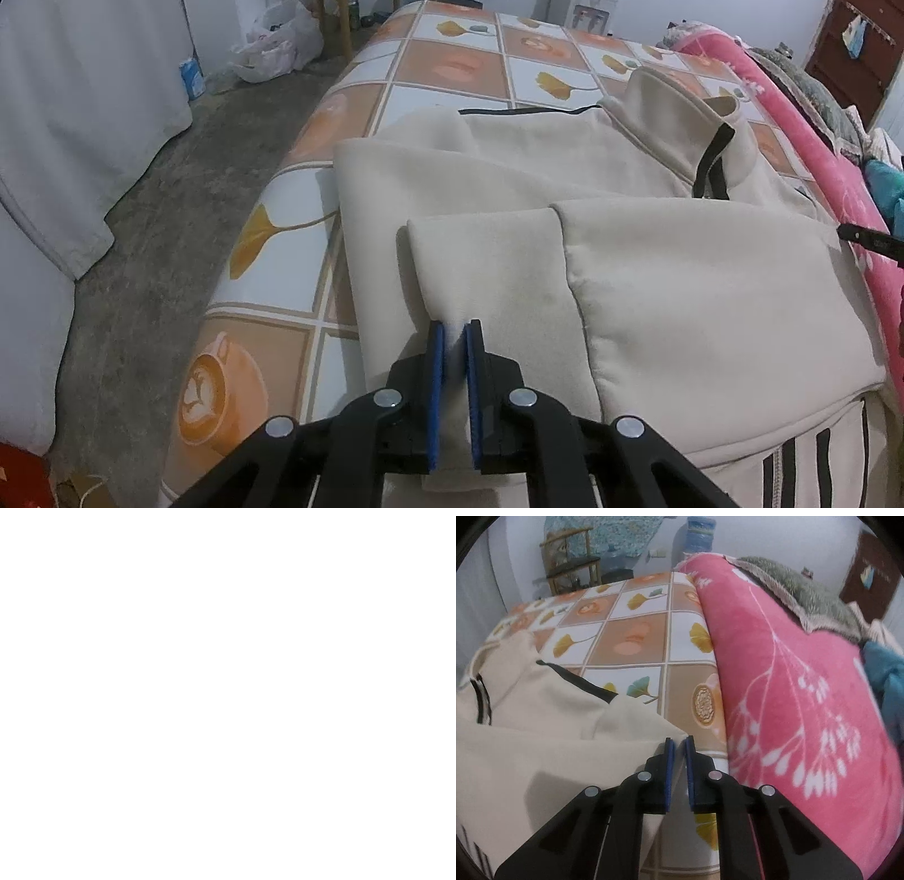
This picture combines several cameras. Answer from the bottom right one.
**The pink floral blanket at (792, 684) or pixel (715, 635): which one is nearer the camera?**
The pink floral blanket at (792, 684).

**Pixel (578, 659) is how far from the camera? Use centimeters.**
Roughly 19 centimeters.

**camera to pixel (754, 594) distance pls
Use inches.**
Roughly 10 inches.

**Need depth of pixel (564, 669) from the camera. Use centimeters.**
Roughly 16 centimeters.

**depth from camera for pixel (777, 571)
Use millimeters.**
Roughly 270 millimeters.

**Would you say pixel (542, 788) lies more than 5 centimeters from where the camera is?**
Yes.

